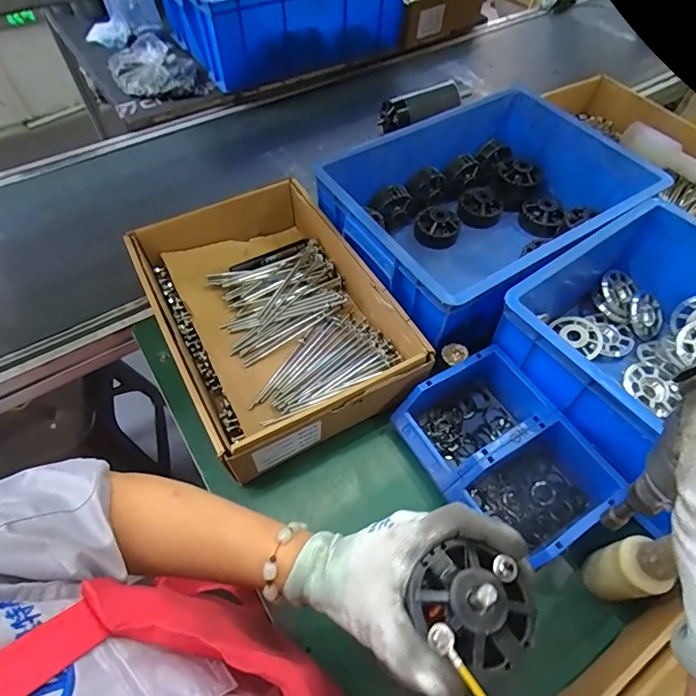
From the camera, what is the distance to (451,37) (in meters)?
1.19

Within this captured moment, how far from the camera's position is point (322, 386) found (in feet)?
1.80

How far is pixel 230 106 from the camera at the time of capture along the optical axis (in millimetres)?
1009

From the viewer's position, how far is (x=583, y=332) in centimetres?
61.1

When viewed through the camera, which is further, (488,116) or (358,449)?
(488,116)

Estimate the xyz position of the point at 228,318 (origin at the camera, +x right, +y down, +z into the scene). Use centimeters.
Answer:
(-16.0, -4.0, 59.7)

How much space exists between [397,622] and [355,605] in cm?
2.9

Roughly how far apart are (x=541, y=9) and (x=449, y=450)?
1.42 m

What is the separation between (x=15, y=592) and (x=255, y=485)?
30.0 centimetres

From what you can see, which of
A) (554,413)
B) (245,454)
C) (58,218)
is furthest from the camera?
(58,218)

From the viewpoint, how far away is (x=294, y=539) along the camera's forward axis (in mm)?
330

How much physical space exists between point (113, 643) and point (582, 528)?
1.319ft

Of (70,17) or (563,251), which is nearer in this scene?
(563,251)

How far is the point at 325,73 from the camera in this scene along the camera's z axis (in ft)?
3.53

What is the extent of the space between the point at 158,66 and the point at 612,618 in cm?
124.0

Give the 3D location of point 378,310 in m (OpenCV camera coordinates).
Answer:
(0.039, -0.048, 0.578)

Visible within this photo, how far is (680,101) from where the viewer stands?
3.830 feet

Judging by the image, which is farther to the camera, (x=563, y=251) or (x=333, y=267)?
(x=333, y=267)

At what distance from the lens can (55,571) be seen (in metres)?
0.26

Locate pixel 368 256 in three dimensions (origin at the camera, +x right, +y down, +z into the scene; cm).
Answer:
(2.7, -12.2, 59.7)

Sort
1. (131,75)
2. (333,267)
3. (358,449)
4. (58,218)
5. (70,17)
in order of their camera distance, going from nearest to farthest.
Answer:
1. (358,449)
2. (333,267)
3. (58,218)
4. (131,75)
5. (70,17)

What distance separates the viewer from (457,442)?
1.806 ft

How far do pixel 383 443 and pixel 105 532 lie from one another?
0.33 meters
